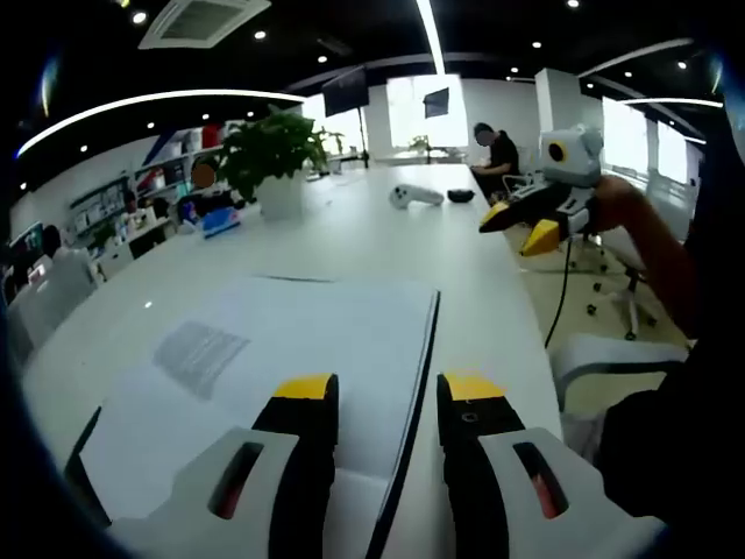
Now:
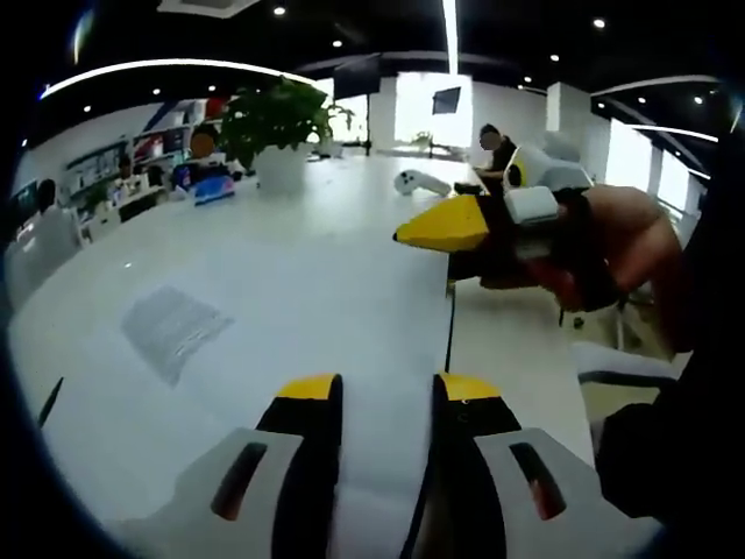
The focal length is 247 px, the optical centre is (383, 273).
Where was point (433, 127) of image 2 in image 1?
[428, 130]
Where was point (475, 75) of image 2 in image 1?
[462, 72]
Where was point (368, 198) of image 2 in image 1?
[366, 216]
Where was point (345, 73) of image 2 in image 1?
[334, 89]
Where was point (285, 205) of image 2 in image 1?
[289, 230]
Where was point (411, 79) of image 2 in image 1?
[401, 85]
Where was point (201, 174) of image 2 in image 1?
[207, 205]
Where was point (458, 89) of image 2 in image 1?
[446, 89]
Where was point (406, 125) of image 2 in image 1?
[402, 131]
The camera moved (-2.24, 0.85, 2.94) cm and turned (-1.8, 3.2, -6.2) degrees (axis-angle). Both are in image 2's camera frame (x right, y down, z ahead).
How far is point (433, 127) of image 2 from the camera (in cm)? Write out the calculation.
In image 1: (428, 130)
Lens distortion: too large to triangulate
Depth ≈ 434.6 cm
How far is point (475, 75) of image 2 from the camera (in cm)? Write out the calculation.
In image 1: (462, 72)
Lens distortion: too large to triangulate
Depth ≈ 371.2 cm
